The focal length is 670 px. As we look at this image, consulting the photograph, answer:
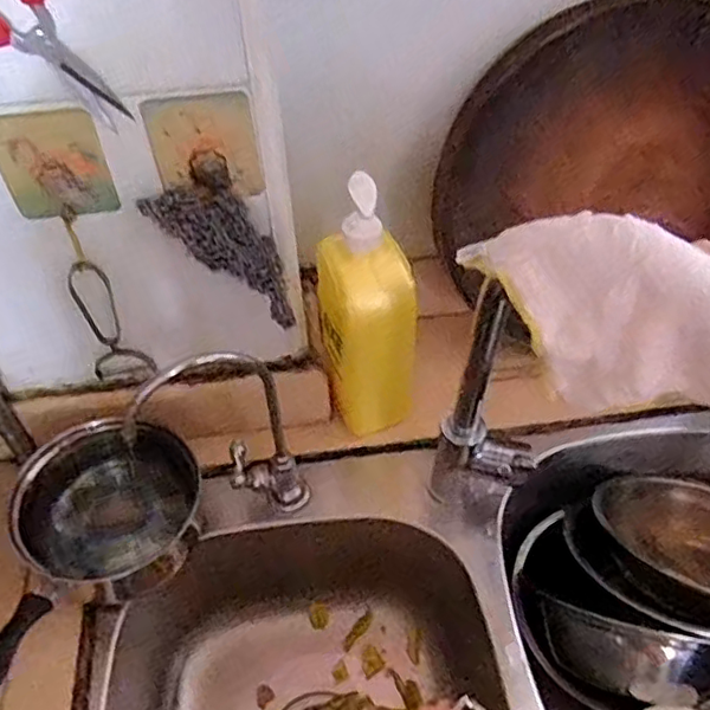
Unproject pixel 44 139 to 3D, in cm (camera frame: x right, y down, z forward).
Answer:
(-21.9, -15.2, 47.0)

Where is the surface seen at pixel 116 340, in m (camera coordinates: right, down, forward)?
(-0.215, -0.013, 0.603)

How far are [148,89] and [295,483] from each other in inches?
15.27

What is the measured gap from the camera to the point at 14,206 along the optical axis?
19.93 inches

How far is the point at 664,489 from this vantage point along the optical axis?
2.471 ft

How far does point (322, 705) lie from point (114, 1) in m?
0.674

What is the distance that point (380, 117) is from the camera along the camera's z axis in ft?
2.171

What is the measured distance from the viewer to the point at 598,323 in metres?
0.412

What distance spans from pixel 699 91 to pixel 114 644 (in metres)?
0.731

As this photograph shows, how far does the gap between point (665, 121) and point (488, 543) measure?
43.8 cm

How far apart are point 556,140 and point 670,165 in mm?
126

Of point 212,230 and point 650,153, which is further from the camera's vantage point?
point 650,153

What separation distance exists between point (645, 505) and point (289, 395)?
41.8cm

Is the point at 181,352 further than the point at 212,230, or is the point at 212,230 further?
the point at 181,352

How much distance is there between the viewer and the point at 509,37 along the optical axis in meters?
0.601

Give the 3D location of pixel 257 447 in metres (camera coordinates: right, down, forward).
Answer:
(-0.104, 0.099, 0.713)

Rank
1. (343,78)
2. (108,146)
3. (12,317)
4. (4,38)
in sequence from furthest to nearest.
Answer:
1. (343,78)
2. (12,317)
3. (108,146)
4. (4,38)

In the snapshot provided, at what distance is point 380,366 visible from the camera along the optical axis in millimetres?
641

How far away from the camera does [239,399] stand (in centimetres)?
69.0

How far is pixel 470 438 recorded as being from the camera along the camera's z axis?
0.604m

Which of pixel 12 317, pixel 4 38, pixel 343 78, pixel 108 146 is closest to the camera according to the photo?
pixel 4 38

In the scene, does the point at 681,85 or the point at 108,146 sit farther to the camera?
the point at 681,85

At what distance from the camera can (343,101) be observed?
25.83 inches
